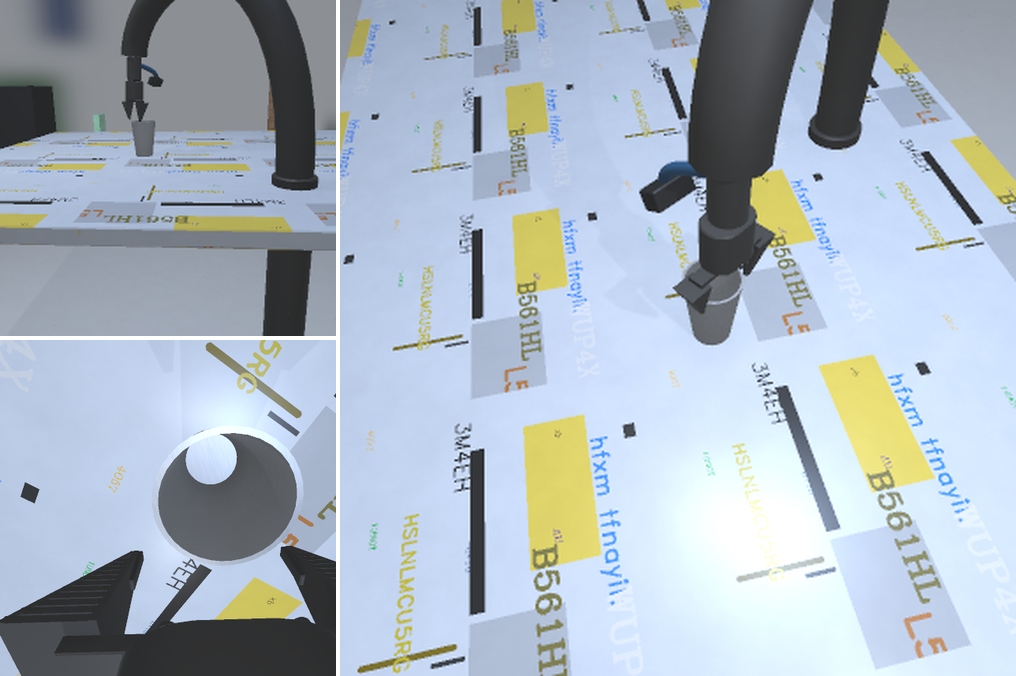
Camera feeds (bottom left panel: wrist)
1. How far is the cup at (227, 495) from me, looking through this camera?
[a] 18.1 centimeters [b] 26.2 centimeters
a
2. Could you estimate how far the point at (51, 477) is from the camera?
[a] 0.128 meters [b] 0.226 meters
b
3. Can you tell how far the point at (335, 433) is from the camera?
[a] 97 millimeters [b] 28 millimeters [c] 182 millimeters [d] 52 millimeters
c
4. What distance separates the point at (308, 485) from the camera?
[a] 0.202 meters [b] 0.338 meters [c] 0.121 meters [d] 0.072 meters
a
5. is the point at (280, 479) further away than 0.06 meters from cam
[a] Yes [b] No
a
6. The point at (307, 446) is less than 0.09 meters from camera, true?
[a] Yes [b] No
b
